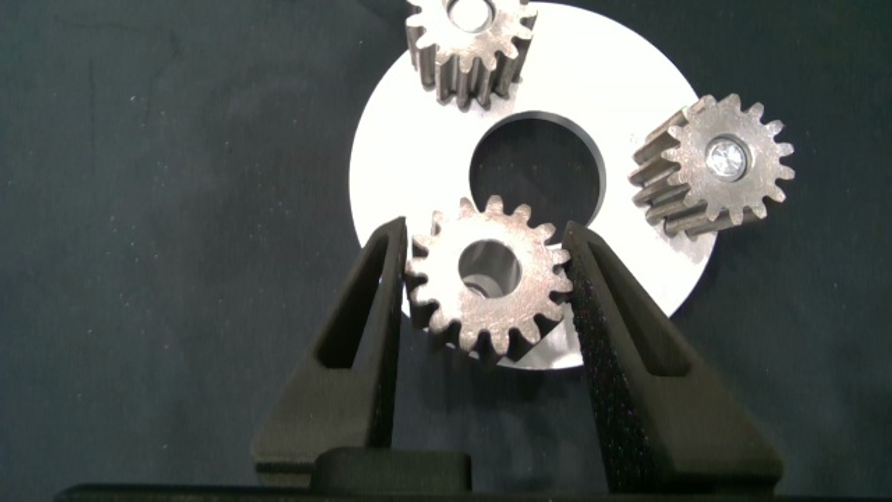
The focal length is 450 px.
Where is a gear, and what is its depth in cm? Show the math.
Pixel: (707, 173)
Edges: (695, 104), (726, 227)
Size in the image = sqrt((726 - 695)^2 + (227 - 104)^2) = 127 px
Real size: about 4.0 cm
Distance from the camera = focal length * real size / size in the image = 450 * 4.0 / 127 = 14.2 cm
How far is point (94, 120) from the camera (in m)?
0.174
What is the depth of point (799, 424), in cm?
17.1
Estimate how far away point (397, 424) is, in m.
0.166
